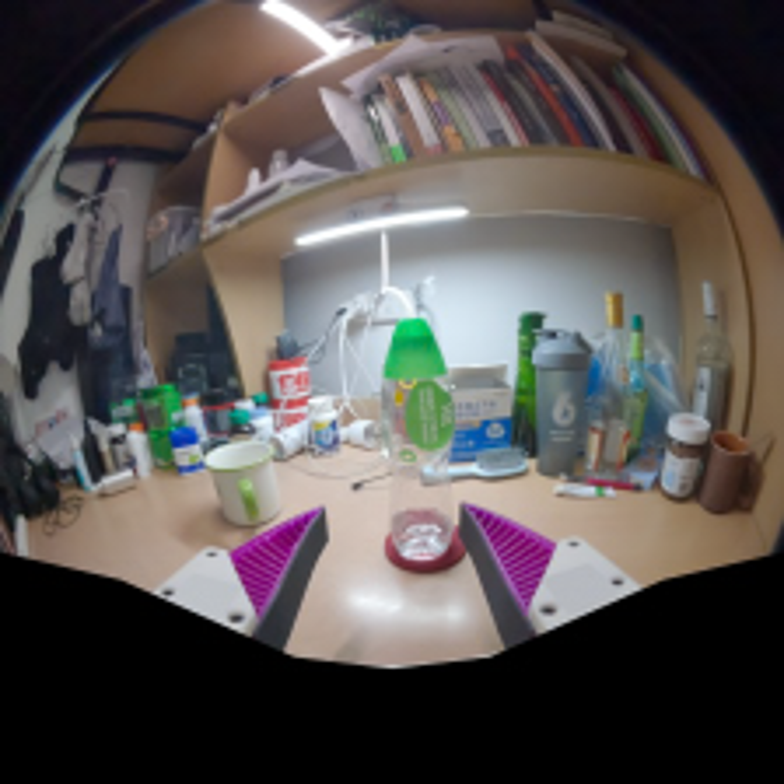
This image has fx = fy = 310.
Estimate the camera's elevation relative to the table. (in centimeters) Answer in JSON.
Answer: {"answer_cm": 22.7}
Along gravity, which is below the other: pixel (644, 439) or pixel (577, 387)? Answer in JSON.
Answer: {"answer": "pixel (644, 439)"}
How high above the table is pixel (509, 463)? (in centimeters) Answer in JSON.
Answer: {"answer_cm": 1.9}
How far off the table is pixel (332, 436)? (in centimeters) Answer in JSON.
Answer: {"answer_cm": 4.0}
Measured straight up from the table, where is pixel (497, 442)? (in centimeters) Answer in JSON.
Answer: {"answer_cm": 3.4}
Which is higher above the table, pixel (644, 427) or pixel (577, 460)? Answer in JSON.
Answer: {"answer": "pixel (644, 427)"}
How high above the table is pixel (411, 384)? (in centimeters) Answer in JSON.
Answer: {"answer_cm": 18.5}
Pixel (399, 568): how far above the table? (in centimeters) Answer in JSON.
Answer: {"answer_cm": 0.0}
